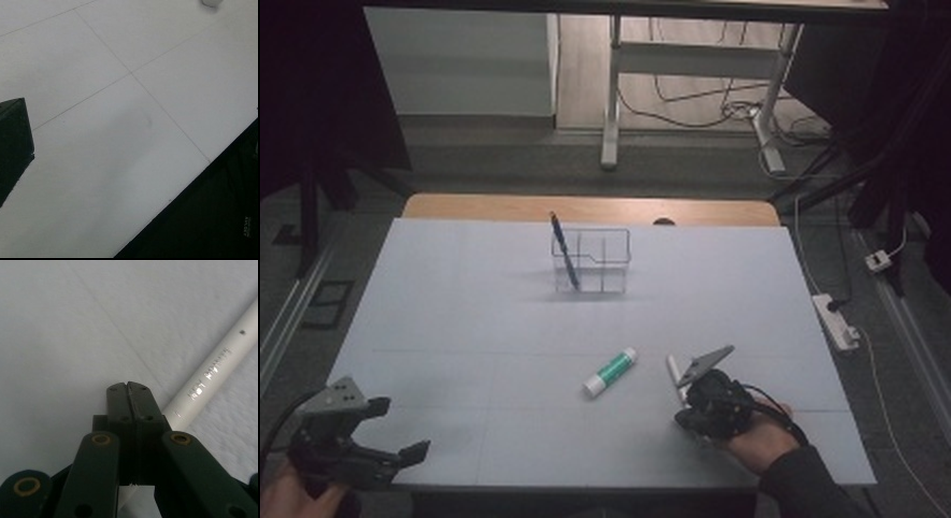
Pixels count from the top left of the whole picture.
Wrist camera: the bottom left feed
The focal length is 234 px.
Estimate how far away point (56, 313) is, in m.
0.124
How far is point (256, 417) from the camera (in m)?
0.109
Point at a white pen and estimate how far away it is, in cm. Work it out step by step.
Pixel: (232, 351)
Endpoints: (228, 333), (248, 349)
Span in the image = √((248 - 228)² + (349 - 333)²) = 26 px
Physical span ≈ 1.2 cm
Depth = focal length × physical span / span in the image = 234 × 1.2 / 26 = 10.8 cm
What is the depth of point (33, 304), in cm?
12.6
